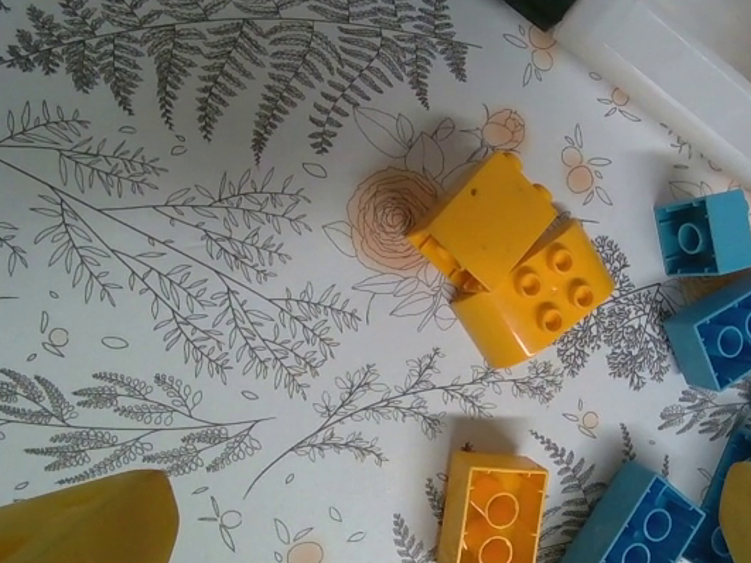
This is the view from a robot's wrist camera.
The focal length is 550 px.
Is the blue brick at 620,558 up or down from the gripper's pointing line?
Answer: Down.
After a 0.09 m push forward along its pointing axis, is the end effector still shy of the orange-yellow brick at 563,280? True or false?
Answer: True.
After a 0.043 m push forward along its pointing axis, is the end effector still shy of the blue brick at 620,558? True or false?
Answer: True.
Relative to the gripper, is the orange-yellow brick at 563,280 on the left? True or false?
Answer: False.
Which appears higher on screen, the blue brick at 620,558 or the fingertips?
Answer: The fingertips.
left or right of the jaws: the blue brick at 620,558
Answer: Right.
